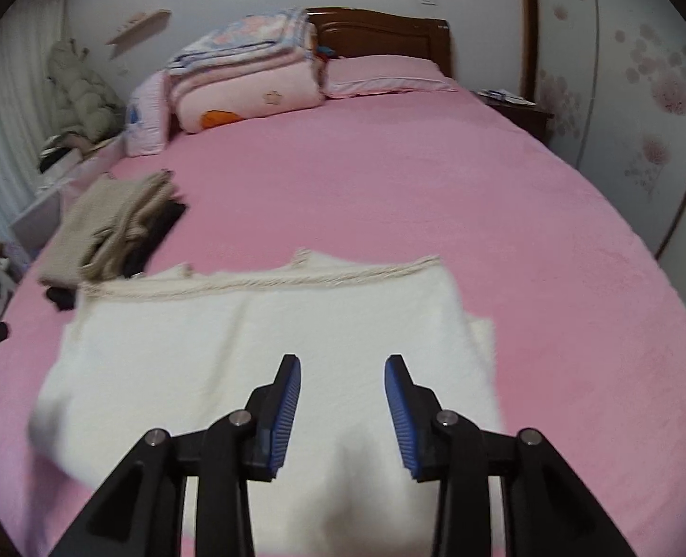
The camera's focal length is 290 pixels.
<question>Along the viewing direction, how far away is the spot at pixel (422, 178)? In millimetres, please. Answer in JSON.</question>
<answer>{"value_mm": 538}</answer>
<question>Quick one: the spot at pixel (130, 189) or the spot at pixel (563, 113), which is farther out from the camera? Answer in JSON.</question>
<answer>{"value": "spot at pixel (563, 113)"}</answer>
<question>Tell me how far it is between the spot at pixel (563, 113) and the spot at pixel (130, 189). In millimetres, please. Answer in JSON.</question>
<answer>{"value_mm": 2049}</answer>
